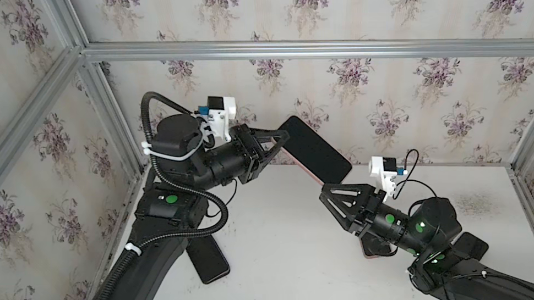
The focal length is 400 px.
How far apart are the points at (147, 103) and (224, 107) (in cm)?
14.2
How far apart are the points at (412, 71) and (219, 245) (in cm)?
69.1
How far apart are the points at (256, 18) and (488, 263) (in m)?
0.845
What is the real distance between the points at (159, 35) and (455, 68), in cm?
76.9
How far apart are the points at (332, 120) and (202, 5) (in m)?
0.455
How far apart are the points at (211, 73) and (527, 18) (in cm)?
80.6
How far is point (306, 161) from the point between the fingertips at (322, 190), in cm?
5.8
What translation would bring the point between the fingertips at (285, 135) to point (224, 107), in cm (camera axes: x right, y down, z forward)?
-10.0, -4.0, -3.3
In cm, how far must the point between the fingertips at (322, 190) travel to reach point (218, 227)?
22.0
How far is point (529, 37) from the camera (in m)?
1.003
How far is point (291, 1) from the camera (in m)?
0.953
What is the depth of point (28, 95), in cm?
80.8
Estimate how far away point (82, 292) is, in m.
0.991
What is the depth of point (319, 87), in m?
1.116
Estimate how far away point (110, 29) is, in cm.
99.6
